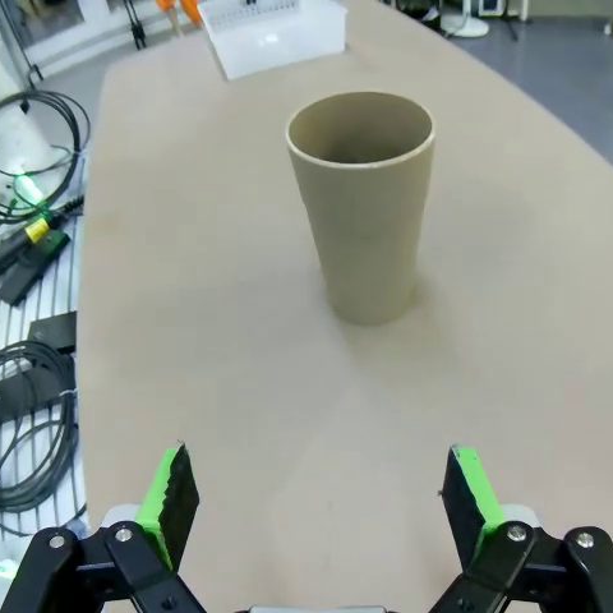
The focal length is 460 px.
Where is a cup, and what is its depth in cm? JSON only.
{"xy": [360, 203], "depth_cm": 24.9}
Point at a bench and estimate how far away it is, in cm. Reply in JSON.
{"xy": [549, 318], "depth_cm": 34.2}
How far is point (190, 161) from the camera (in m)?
0.52
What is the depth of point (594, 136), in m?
1.89
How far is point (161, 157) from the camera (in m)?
0.53
